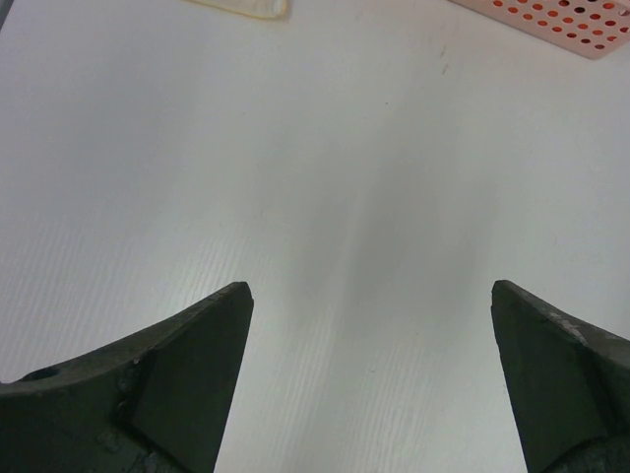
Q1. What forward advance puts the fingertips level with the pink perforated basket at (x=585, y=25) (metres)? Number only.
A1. 0.291

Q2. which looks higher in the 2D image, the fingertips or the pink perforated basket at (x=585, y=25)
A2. the pink perforated basket at (x=585, y=25)

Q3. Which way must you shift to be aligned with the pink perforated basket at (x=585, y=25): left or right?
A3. right

